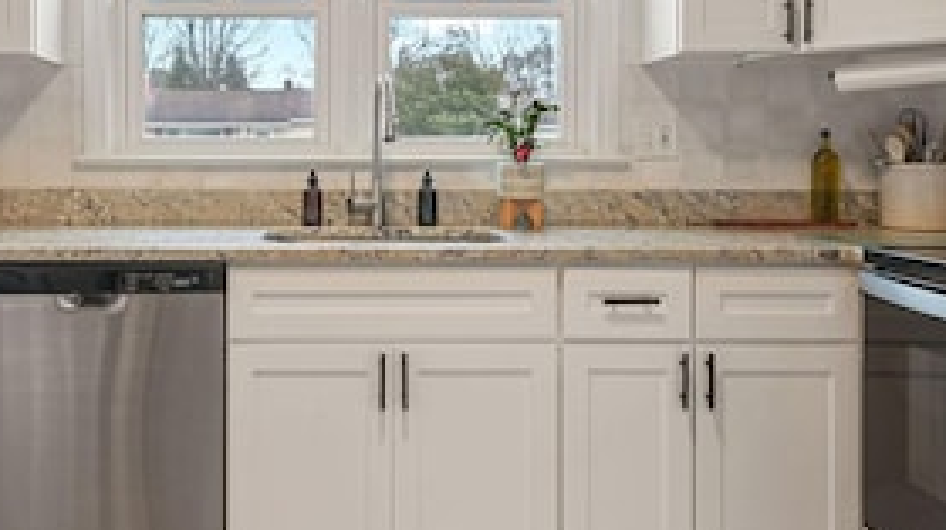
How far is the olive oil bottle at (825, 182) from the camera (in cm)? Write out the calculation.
Edge pixels: (826, 128), (825, 226)
Actual span ≈ 28.6 cm
Span in pixels = √((826 - 825)² + (226 - 128)²) = 98 px
Focal length ≈ 1040 px
Distance from the camera = focal length × actual span / span in pixels = 1040 × 28.6 / 98 = 303.5 cm
